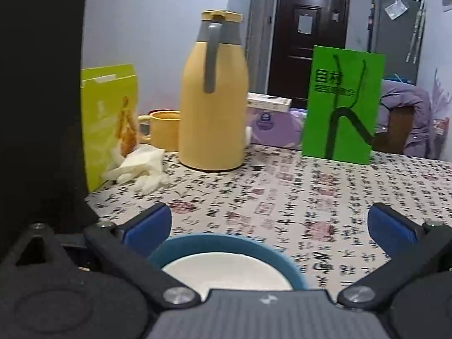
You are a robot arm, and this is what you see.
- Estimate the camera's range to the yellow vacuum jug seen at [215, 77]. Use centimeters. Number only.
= 56.2
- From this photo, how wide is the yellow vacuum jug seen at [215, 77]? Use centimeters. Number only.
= 13.5
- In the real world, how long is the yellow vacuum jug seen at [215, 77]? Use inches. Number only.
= 12.8
